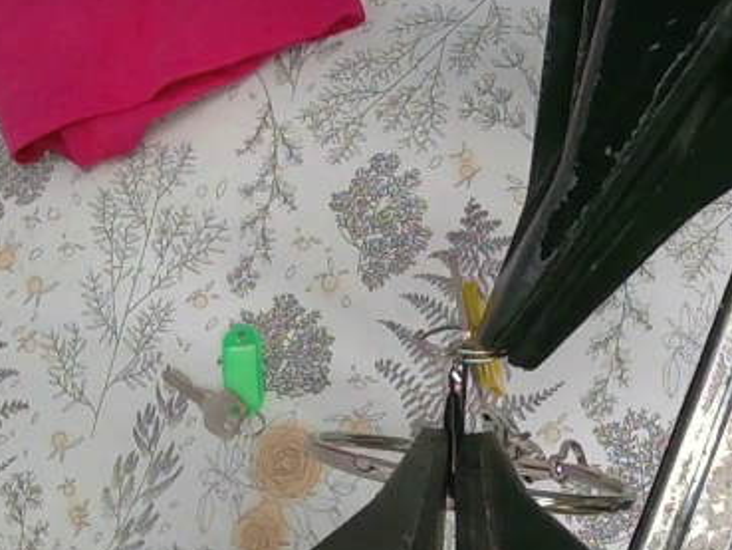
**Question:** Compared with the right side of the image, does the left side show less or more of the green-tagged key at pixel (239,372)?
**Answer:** more

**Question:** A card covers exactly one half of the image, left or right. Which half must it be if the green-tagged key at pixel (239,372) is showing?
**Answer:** right

